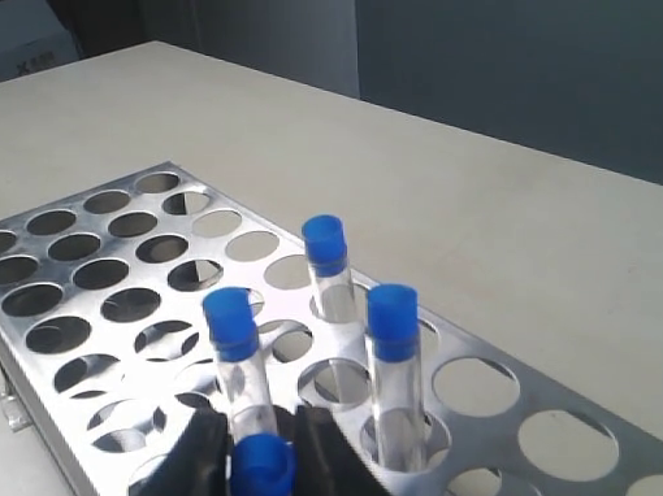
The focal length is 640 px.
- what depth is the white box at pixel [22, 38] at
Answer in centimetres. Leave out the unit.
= 145.6
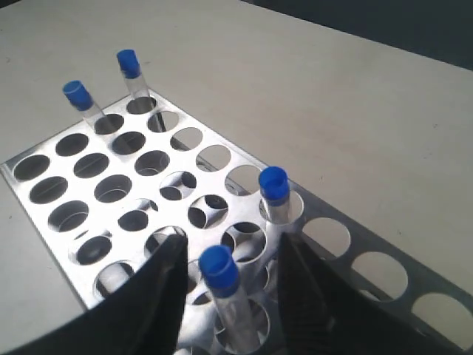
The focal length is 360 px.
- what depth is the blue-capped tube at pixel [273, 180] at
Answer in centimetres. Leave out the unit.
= 14.5
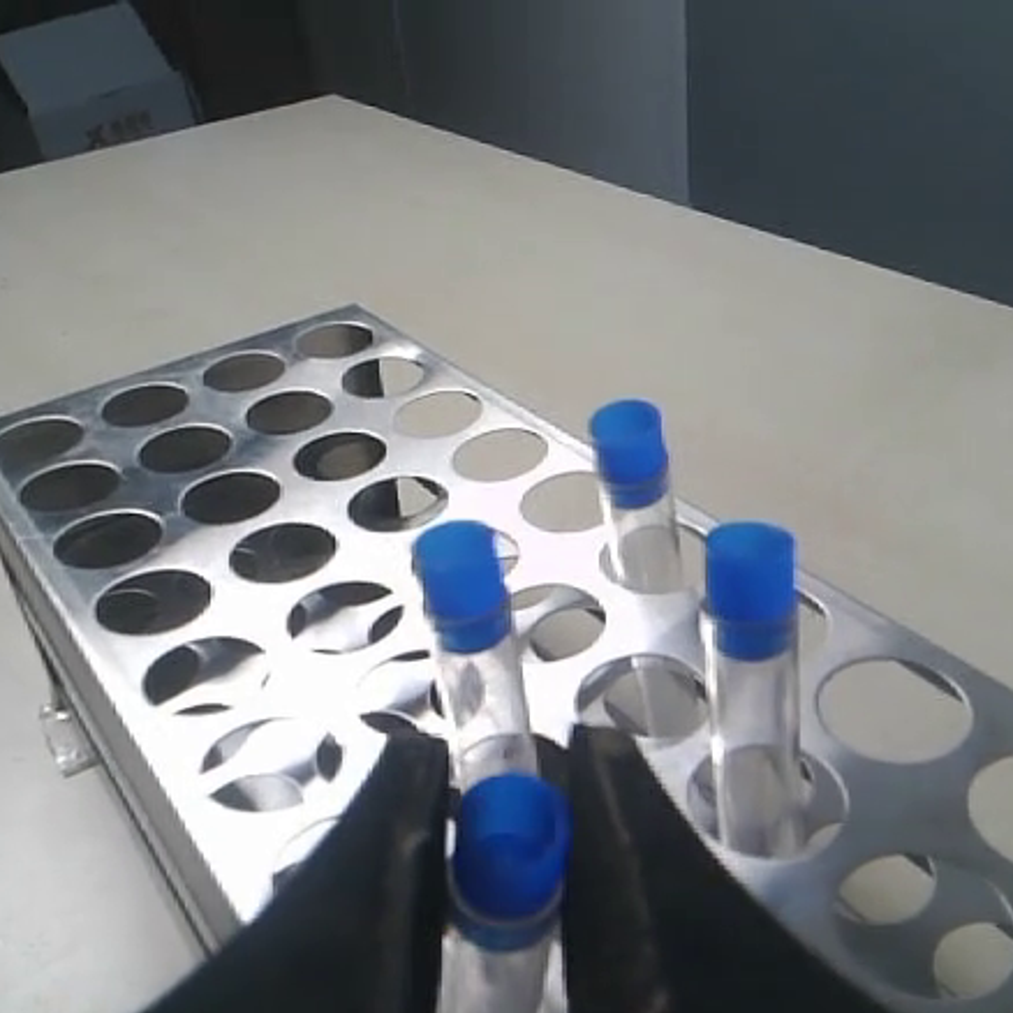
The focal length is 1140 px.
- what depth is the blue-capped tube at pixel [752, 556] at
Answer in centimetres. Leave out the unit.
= 14.4
